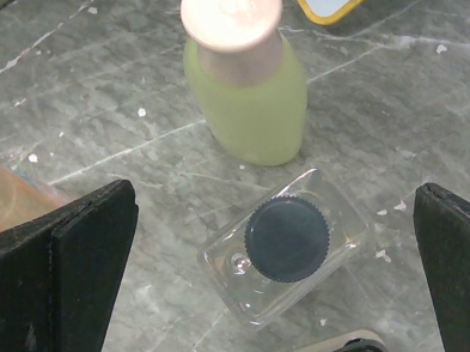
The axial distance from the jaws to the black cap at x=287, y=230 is 1.0 cm.
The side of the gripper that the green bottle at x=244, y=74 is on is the left.
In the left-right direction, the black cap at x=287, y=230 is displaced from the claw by 0.1 cm to the right.
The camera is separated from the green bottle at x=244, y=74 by 24.3 cm.
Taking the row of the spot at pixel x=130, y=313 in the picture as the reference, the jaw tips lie above it.
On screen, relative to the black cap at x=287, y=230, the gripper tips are higher.
